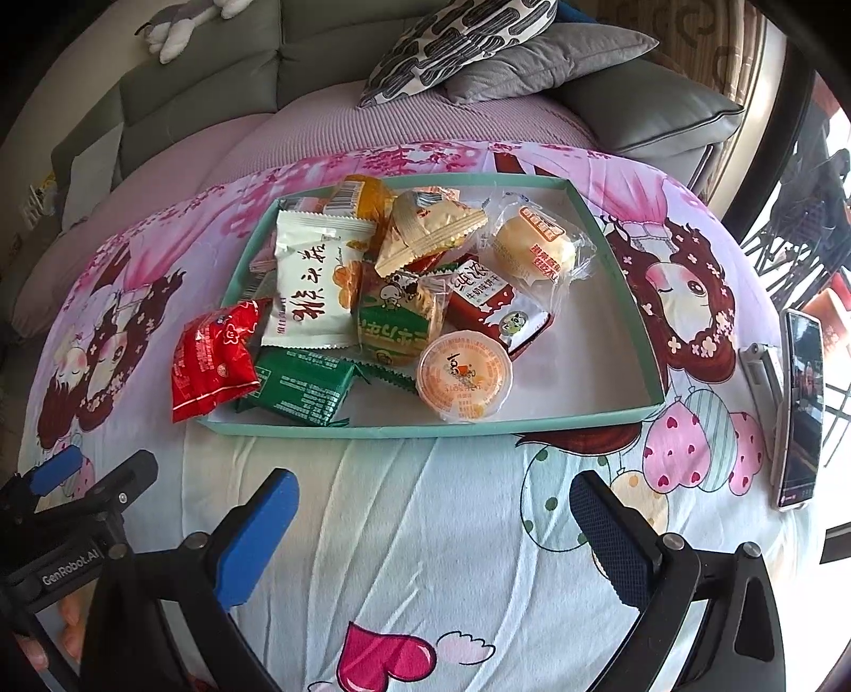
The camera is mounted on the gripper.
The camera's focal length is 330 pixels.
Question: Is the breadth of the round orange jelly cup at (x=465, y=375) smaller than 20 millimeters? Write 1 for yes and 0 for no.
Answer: 0

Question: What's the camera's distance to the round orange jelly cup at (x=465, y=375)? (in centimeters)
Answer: 16.0 centimeters.

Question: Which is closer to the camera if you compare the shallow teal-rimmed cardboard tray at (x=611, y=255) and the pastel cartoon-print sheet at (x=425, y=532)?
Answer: The pastel cartoon-print sheet.

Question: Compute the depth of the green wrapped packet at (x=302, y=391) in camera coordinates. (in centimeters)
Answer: 17.4 centimeters.

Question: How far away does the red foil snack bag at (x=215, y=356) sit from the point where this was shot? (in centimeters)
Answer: 15.8 centimeters.

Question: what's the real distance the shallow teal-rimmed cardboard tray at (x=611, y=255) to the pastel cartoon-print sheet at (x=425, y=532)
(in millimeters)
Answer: 227 millimeters.

